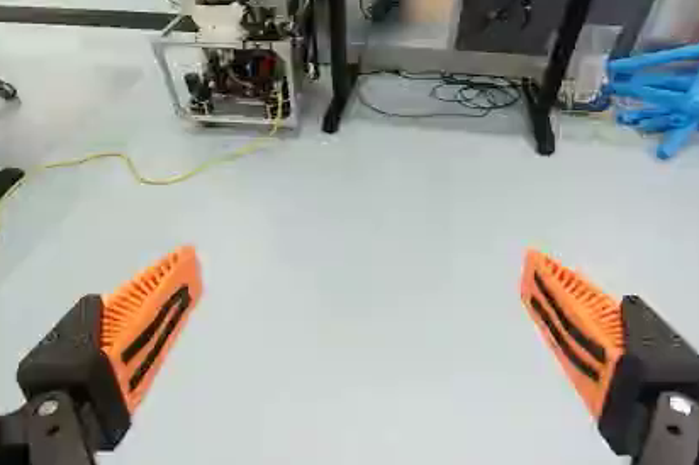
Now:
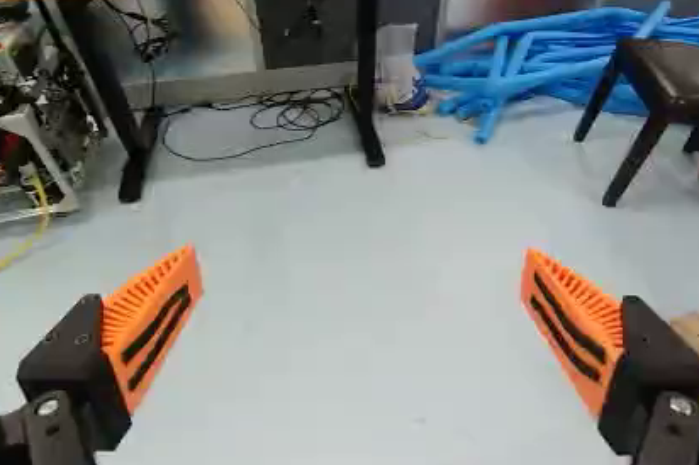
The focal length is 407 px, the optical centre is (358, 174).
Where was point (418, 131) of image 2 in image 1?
[593, 133]
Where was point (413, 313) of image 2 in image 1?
hidden
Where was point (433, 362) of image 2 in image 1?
hidden
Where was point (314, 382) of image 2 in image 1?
[459, 306]
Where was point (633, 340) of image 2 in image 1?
on the gripper
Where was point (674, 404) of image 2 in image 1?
on the gripper
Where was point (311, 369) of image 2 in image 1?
[457, 296]
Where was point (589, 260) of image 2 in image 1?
out of view
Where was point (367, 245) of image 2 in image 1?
[523, 217]
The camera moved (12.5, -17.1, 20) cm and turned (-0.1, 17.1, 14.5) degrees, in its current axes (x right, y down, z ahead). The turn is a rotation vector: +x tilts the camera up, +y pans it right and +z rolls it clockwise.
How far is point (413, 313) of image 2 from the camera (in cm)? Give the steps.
Match in image 1: hidden, so can't triangulate
Depth by eye ≈ 109.4 cm
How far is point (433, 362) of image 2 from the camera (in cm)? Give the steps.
Match in image 1: hidden, so can't triangulate
Depth by eye ≈ 99.8 cm
